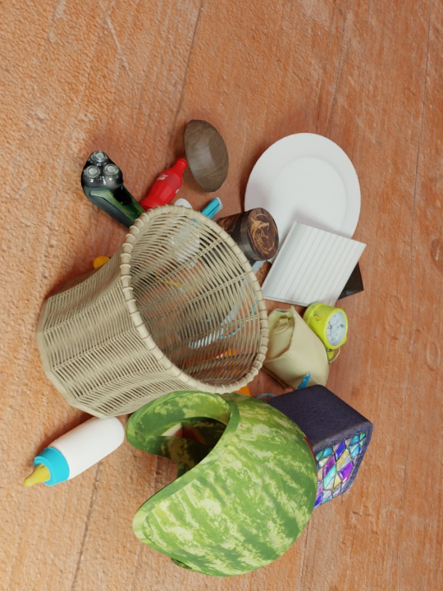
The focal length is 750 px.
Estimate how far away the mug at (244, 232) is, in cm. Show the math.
Edge pixels: (235, 213), (272, 258)
True span ~ 9.1 cm
Span in the image = sqrt((272 - 235)**2 + (258 - 213)**2) = 58 px
Distance = focal length * true span / span in the image = 750 * 9.1 / 58 = 117.7 cm
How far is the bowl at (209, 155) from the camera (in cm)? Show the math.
Edge pixels: (197, 119), (215, 191)
True span ~ 11.6 cm
Span in the image = sqrt((215 - 197)**2 + (191 - 119)**2) = 74 px
Distance = focal length * true span / span in the image = 750 * 11.6 / 74 = 117.6 cm
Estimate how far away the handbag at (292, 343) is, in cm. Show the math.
Edge pixels: (293, 308), (294, 389)
True span ~ 13.7 cm
Span in the image = sqrt((294 - 293)**2 + (389 - 308)**2) = 81 px
Distance = focal length * true span / span in the image = 750 * 13.7 / 81 = 126.9 cm
